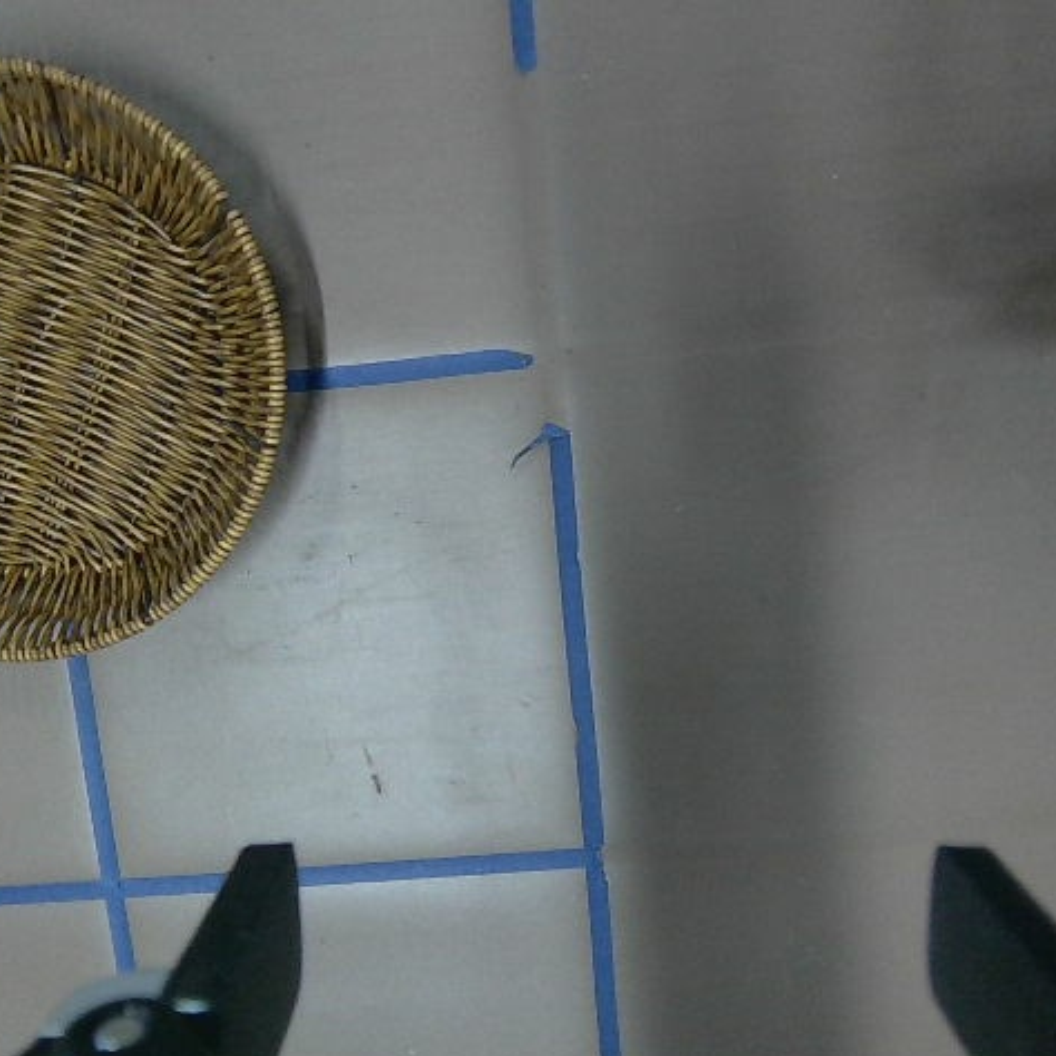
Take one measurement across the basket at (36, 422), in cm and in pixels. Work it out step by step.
True size ≈ 24.5 cm
Edges: (36, 63), (36, 658)
Size in the image = 658 − 63 = 595 px
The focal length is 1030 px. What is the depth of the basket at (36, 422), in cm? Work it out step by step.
Depth = focal length × true size ÷ size in the image = 1030 × 24.5 ÷ 595 = 42.4 cm
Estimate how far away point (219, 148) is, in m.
0.452
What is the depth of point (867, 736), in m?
0.477
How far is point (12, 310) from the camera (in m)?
0.461
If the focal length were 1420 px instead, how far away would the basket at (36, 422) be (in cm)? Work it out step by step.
Depth = focal length × true size ÷ size in the image = 1420 × 24.5 ÷ 595 = 58.5 cm
